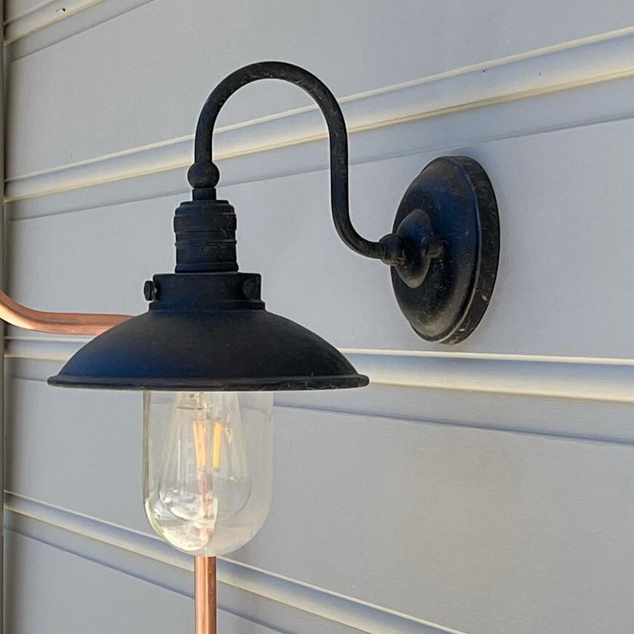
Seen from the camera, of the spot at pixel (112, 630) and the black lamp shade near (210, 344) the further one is the spot at pixel (112, 630).
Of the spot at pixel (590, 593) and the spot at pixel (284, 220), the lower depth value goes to the spot at pixel (590, 593).
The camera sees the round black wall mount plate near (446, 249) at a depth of 1.57 m.
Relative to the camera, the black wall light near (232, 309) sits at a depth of 1.49 m.
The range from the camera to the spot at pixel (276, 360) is 1.43 m.
